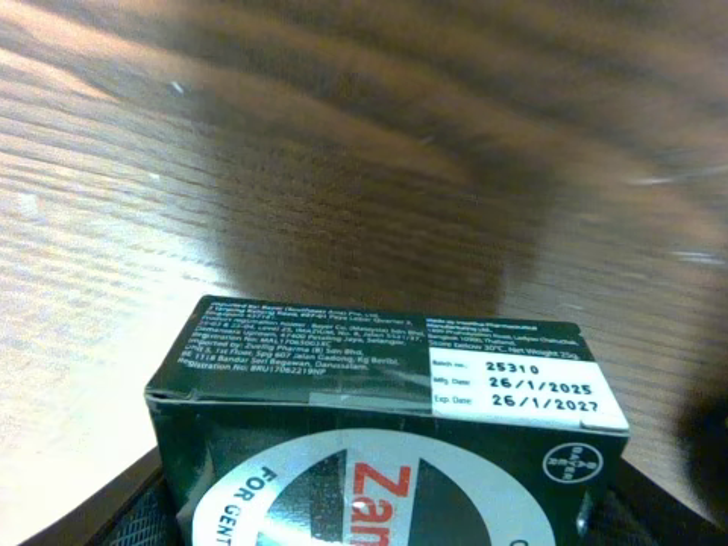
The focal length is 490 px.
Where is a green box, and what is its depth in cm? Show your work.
Location: (366, 426)
Edges: (153, 421), (625, 421)
Size in the image = 625 - 153 = 472 px
Actual size ≈ 6.0 cm
Depth = focal length × actual size / size in the image = 490 × 6.0 / 472 = 6.2 cm
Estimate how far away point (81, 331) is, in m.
0.123
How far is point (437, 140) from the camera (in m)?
0.100
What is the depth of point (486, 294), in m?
0.114
